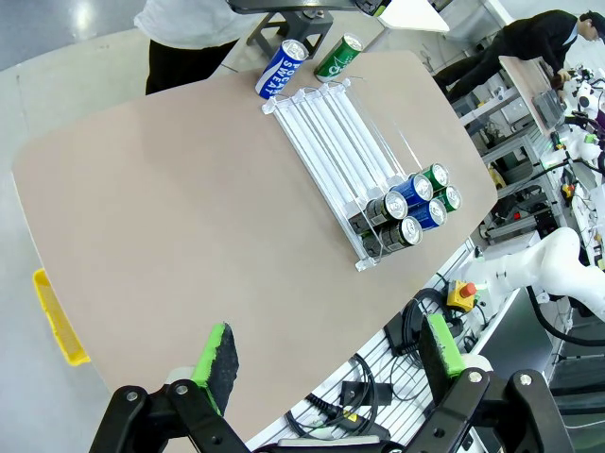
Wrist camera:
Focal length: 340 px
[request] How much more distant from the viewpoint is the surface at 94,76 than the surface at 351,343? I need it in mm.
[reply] 750
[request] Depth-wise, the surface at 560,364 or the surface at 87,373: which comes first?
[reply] surface at 87,373
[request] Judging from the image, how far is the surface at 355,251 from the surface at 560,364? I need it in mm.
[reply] 3920
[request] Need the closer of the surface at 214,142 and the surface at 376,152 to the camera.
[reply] surface at 214,142
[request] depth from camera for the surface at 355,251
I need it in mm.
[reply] 667
